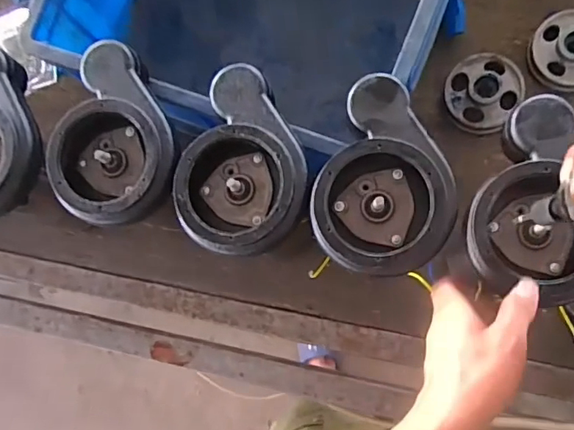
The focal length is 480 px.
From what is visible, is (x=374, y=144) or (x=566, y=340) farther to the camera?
(x=566, y=340)

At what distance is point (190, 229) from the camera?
1.420 ft

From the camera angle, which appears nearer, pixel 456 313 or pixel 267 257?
pixel 456 313

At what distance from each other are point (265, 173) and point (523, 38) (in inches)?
15.29

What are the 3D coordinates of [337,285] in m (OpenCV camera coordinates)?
(0.061, 0.087, 0.578)

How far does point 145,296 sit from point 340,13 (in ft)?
1.475

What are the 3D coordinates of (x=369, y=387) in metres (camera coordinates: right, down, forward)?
(0.099, 0.207, 0.556)

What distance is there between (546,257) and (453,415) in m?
0.173

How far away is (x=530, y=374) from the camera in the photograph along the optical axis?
53.5 centimetres

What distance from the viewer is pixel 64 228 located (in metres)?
0.678

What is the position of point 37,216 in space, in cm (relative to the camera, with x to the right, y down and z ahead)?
(-34.5, 0.5, 68.4)

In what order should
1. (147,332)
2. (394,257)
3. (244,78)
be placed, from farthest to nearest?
(147,332)
(244,78)
(394,257)

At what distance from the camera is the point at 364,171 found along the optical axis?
0.434 m

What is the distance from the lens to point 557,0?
61.6cm

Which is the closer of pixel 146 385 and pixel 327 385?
pixel 327 385

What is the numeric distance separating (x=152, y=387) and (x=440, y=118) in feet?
4.092

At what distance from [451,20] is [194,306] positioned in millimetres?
466

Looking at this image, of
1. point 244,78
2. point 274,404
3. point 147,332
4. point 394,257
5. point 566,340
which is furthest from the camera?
point 274,404

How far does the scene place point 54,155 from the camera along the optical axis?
18.73 inches

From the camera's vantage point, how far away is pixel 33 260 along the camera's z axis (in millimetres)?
674

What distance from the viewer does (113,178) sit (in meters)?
0.490

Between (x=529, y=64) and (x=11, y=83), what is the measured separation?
573 mm

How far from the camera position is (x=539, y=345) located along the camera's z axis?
53.9 centimetres
